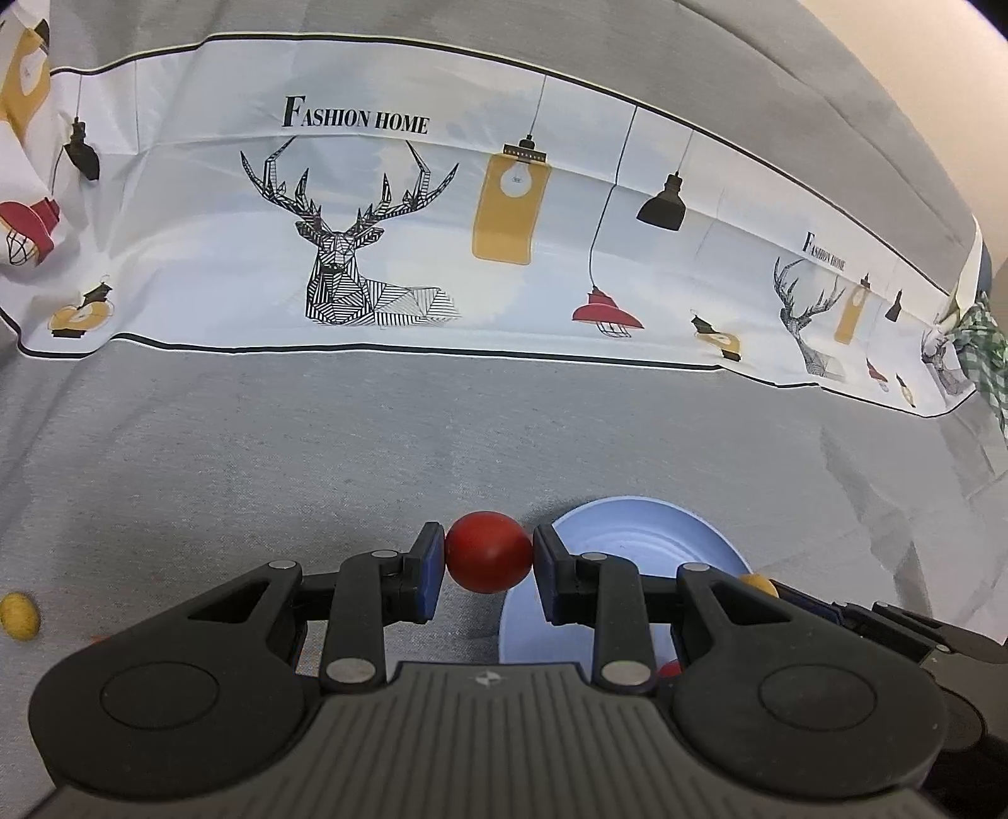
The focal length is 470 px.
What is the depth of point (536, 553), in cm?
13.9
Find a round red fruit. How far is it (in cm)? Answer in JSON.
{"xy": [489, 552], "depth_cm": 14.4}
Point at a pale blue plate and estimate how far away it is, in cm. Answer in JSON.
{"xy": [649, 536], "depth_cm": 29.7}
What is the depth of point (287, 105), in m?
0.290
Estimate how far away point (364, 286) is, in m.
0.372
